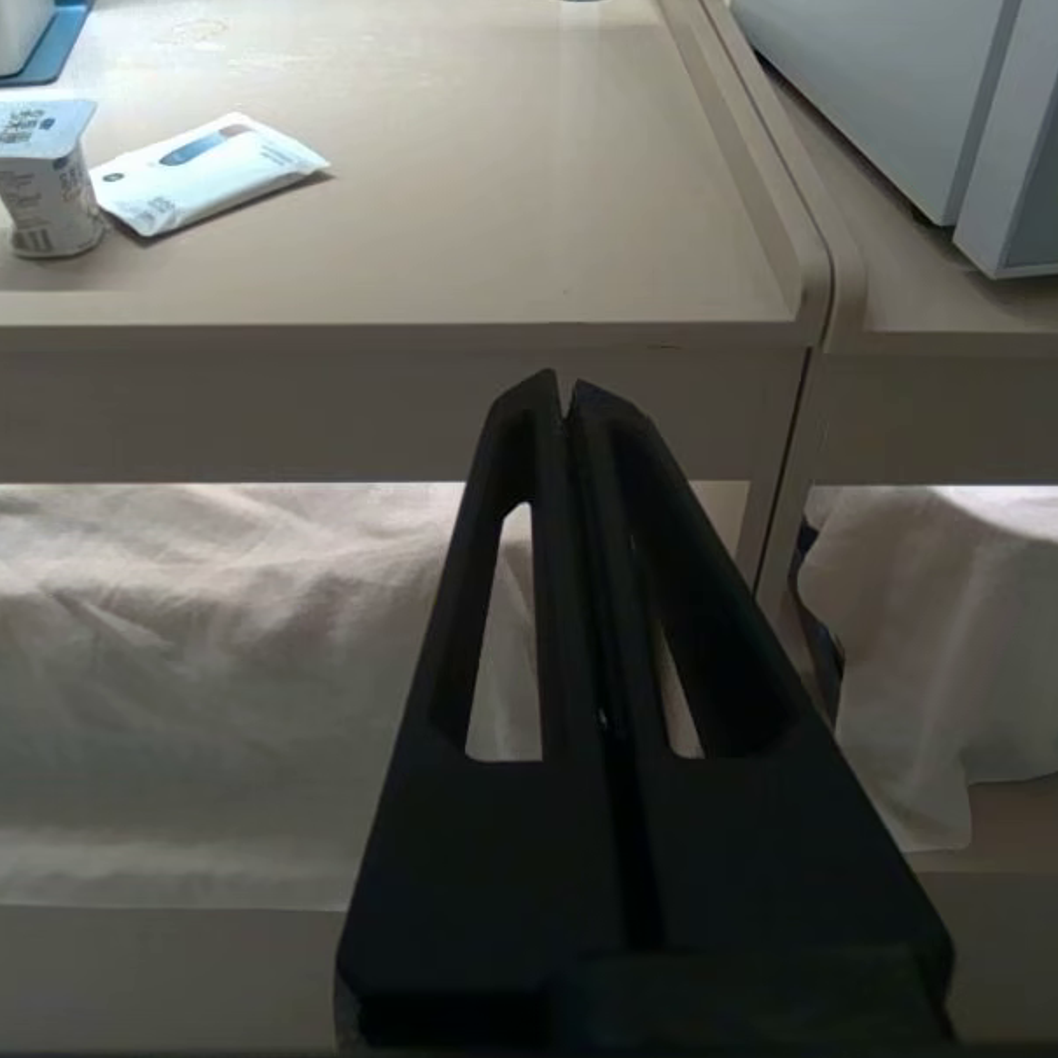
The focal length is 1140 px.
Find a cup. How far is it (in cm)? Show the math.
Pixel: (32, 179)
Edge pixels: (18, 100), (32, 259)
Apparent size = sqrt((32 - 18)^2 + (259 - 100)^2) = 160 px
Actual size ≈ 7.7 cm
Depth = focal length * actual size / apparent size = 1140 * 7.7 / 160 = 54.9 cm
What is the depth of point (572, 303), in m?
0.54
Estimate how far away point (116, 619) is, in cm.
83.3
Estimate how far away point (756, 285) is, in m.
0.55
